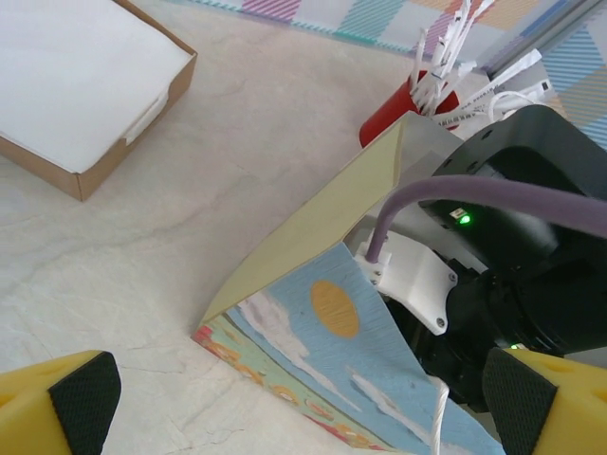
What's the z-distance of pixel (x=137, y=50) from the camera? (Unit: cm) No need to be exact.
40 cm
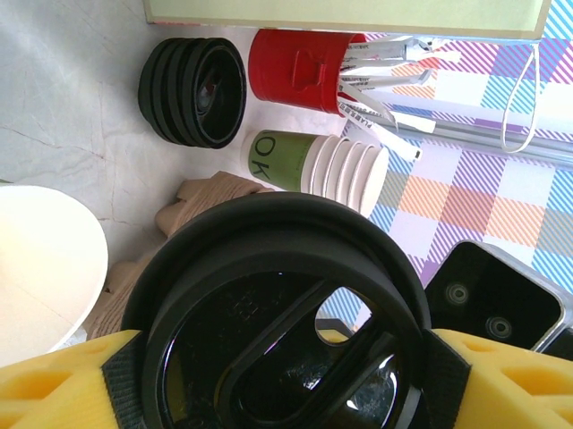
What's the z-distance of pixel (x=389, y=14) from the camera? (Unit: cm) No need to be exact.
20 cm
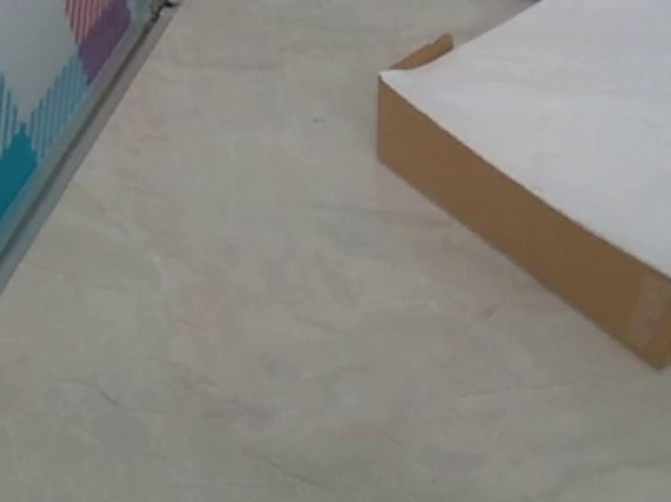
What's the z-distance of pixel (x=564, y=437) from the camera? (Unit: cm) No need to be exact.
37 cm
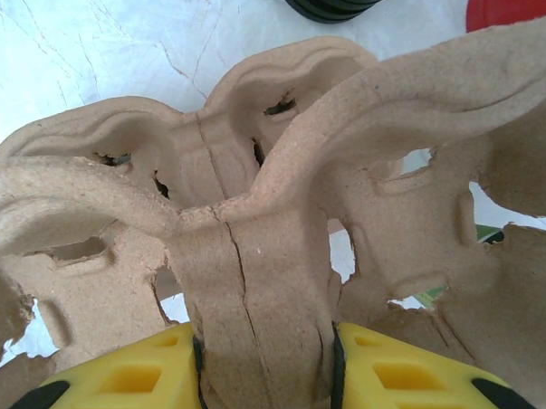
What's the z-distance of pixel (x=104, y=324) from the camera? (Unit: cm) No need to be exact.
12 cm
